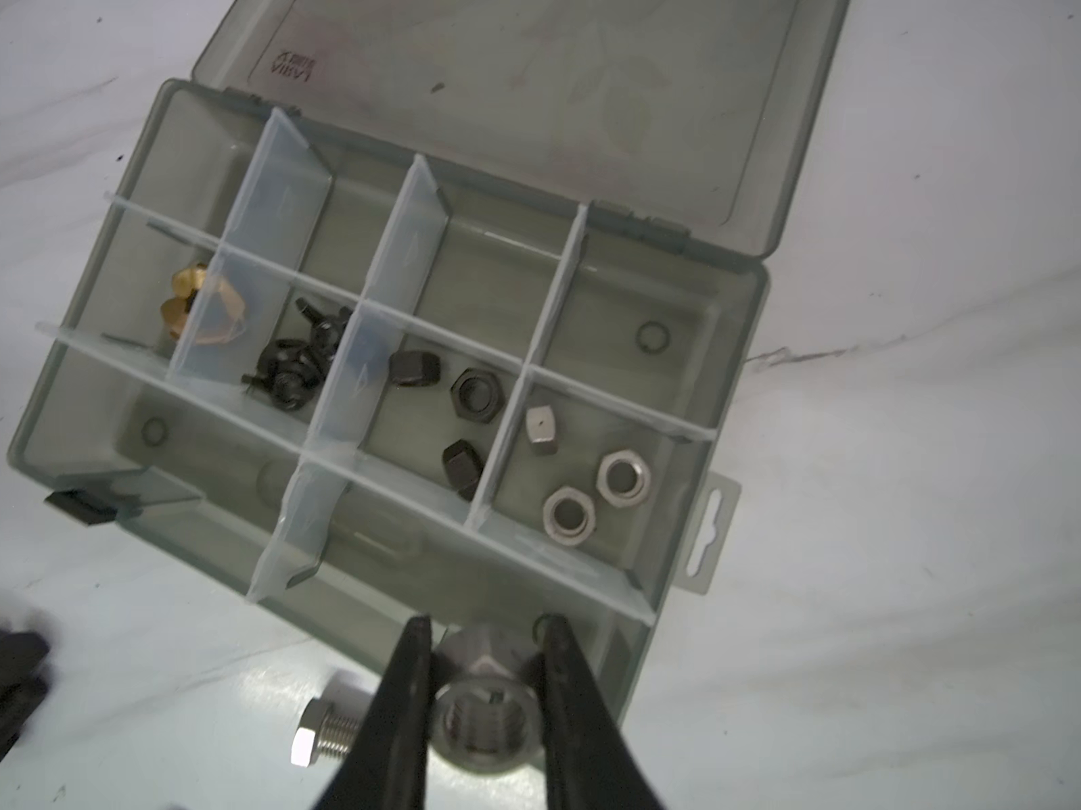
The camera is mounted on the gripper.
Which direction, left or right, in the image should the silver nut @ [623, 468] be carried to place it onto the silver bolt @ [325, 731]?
left
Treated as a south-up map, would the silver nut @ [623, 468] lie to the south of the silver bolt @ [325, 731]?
yes
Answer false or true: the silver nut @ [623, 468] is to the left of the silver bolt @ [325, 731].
false
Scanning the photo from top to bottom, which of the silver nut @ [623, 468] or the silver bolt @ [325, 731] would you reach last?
the silver bolt
